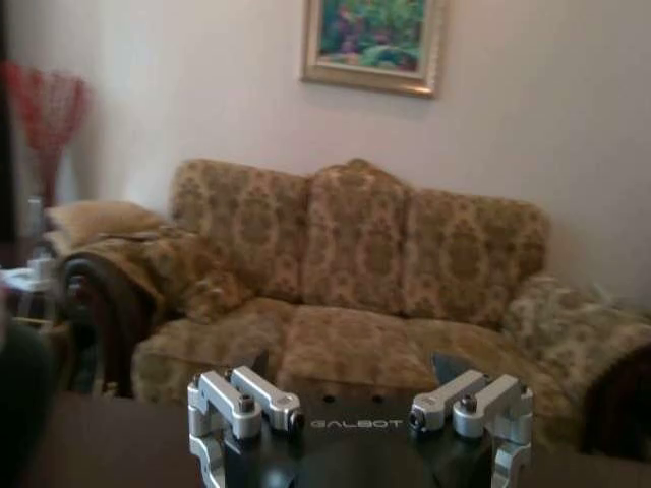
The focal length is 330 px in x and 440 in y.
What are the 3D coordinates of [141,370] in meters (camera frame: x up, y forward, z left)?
(-0.328, 1.202, 0.684)

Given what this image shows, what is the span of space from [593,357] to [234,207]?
163.6cm

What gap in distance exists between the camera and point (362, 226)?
5.795 ft

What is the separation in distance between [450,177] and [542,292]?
2.355 feet

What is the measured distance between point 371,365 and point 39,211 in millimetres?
2030

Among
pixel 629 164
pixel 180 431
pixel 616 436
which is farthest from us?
pixel 629 164

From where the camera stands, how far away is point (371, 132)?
2014mm

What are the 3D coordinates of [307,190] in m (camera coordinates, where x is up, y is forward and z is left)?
(0.247, 1.813, 0.116)

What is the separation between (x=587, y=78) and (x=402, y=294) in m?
1.485

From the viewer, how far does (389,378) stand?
3.833 ft

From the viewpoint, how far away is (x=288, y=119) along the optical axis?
2.022 meters

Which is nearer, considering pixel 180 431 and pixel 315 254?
pixel 180 431

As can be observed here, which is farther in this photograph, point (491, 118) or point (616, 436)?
point (491, 118)

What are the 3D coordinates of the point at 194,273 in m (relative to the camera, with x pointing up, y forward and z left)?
(-0.076, 1.440, 0.585)

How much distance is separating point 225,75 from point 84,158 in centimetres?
99.5

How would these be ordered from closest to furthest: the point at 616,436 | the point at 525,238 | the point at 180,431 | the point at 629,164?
the point at 180,431 → the point at 616,436 → the point at 525,238 → the point at 629,164

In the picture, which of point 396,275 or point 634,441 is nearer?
point 634,441

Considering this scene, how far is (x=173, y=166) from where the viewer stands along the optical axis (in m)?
2.069

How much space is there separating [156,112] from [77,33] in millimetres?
582

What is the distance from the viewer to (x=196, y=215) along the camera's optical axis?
5.791 ft

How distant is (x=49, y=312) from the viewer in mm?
1301

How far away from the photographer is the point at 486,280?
171.1 cm

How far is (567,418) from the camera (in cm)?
115.3
